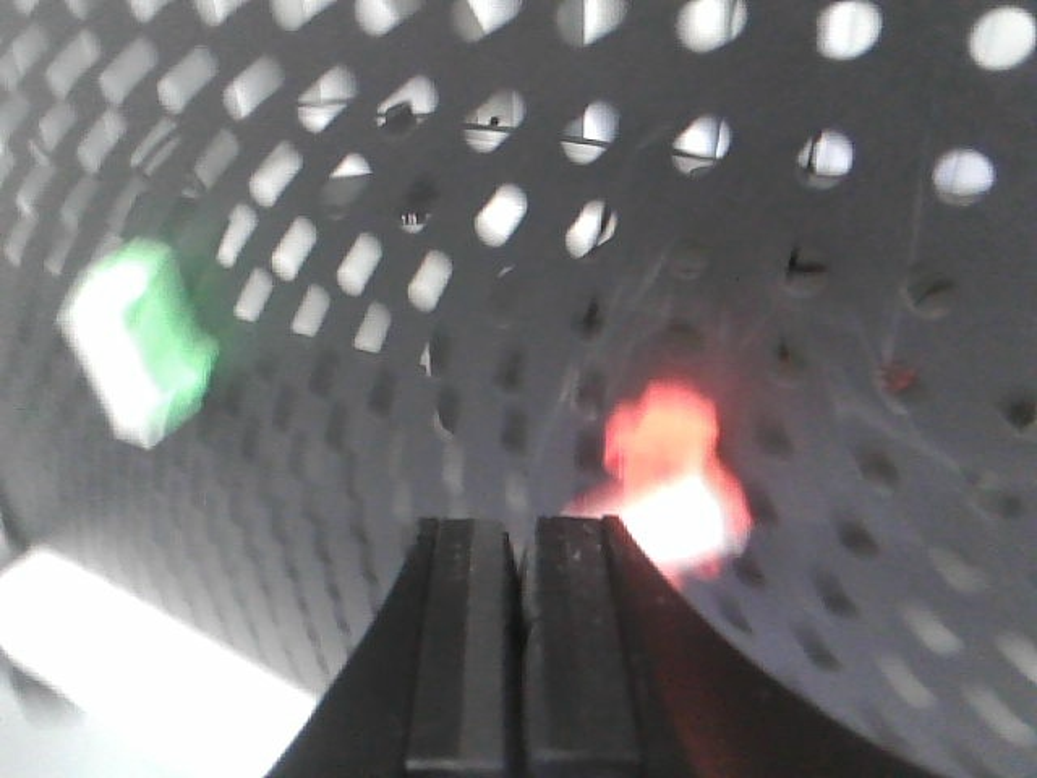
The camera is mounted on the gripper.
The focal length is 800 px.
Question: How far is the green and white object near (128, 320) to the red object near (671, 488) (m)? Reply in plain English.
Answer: Around 0.132 m.

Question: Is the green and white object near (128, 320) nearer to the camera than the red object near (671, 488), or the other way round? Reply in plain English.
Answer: Should be the red object.

